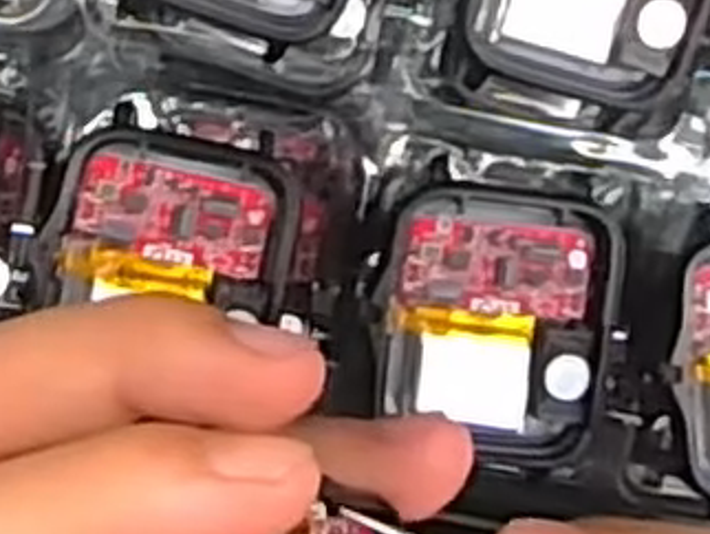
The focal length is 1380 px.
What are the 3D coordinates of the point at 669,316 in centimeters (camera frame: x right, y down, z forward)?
(5.0, 0.8, 22.6)

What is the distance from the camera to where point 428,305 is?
0.220 metres

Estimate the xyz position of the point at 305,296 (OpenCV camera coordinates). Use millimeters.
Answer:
(-8, 5, 226)

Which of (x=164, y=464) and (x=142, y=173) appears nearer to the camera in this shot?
(x=164, y=464)

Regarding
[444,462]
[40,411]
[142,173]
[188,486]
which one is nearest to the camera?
[188,486]

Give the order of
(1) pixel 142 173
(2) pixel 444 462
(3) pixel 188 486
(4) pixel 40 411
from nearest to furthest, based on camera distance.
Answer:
(3) pixel 188 486 → (4) pixel 40 411 → (2) pixel 444 462 → (1) pixel 142 173

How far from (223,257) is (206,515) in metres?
0.074

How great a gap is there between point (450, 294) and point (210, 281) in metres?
0.038

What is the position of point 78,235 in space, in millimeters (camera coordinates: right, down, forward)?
(-43, -5, 210)

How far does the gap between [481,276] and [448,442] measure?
0.125ft

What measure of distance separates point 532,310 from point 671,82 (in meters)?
0.041

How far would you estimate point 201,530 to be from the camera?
5.74 inches

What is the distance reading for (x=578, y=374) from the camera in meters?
0.223

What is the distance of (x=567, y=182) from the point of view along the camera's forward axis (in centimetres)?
22.3

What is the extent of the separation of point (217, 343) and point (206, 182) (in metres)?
0.048

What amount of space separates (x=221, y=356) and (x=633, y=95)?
0.086 meters

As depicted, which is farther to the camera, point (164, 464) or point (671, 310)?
point (671, 310)

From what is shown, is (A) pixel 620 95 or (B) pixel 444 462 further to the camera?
(A) pixel 620 95

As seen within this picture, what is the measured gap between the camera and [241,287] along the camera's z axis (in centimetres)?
21.5

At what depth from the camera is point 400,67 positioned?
0.226 m

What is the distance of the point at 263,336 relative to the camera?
172 mm

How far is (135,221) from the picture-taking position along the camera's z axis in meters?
0.212

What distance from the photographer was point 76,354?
17.1 cm
